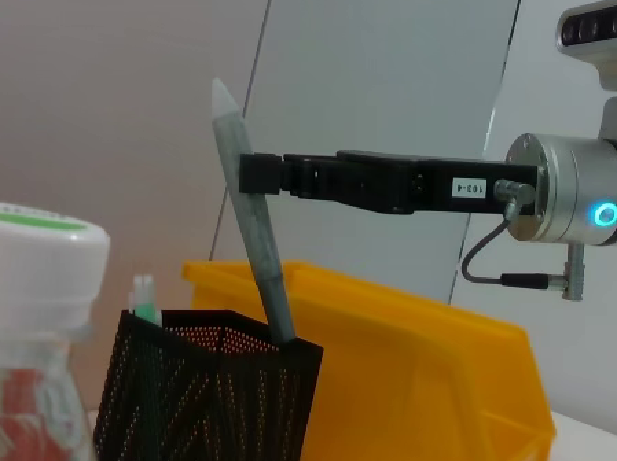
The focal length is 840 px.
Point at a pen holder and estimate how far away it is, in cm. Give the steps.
Position in the image: (202, 419)
Edges: (101, 405), (311, 405)
Size in pixels = 311 - 101 = 210 px
Actual size ~ 9.8 cm
Distance = focal length * actual size / size in pixels = 840 * 9.8 / 210 = 39.2 cm
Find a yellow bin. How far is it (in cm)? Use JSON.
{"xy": [432, 410], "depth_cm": 44.5}
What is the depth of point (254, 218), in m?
0.413
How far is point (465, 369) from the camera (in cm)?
43.6
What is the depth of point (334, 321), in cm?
46.8
